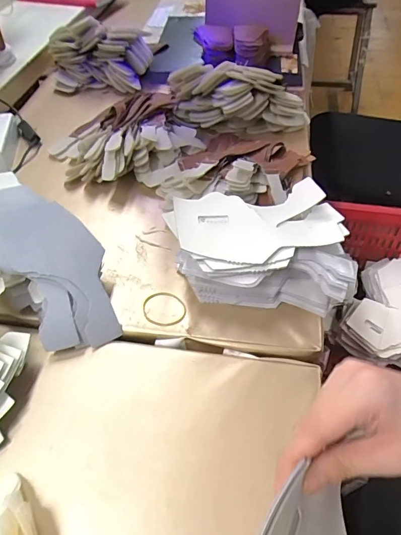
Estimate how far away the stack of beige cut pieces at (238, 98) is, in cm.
63.6
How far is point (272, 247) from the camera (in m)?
0.411
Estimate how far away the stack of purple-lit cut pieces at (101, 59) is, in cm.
76.0
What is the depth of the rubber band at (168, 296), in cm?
44.2
